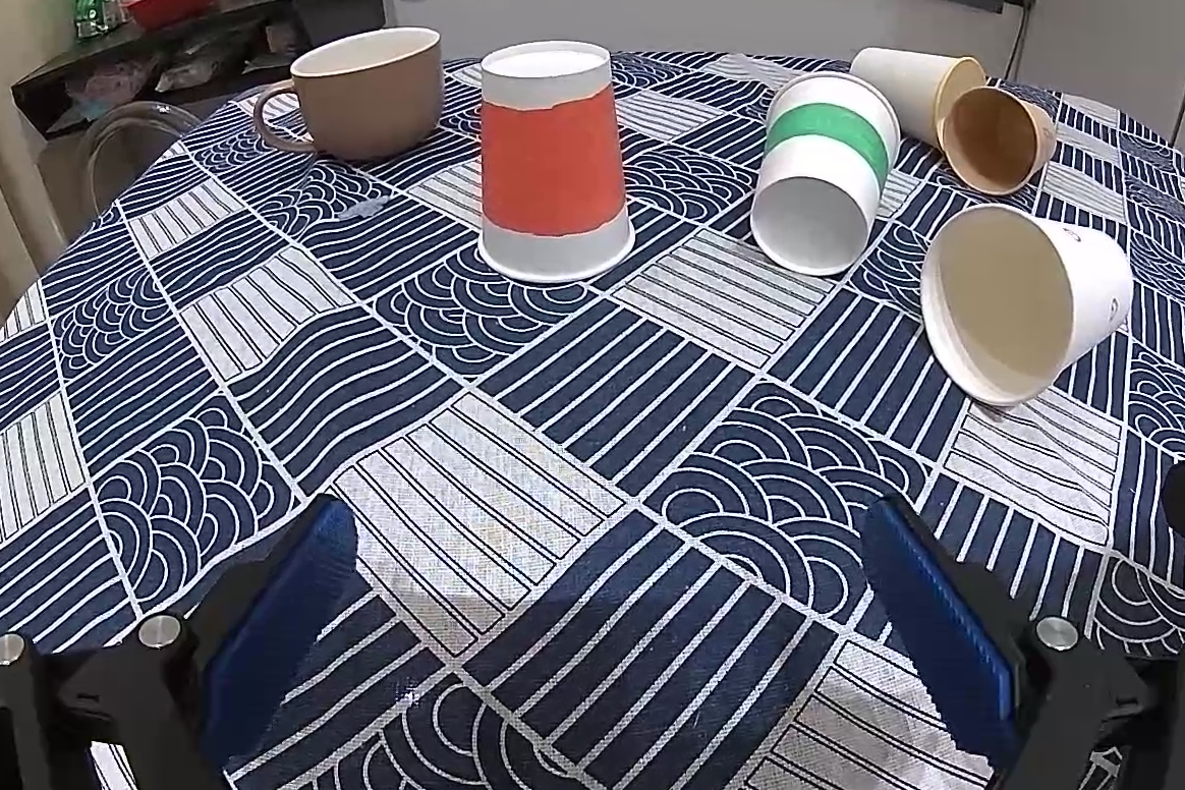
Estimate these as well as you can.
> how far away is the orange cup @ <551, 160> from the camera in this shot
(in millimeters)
242
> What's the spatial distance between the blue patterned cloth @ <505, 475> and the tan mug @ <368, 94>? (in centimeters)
25.1
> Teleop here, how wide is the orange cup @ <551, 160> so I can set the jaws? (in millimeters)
60
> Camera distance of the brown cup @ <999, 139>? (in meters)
0.347
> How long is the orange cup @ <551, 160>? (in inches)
4.1
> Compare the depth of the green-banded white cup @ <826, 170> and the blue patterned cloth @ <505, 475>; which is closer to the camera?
blue patterned cloth
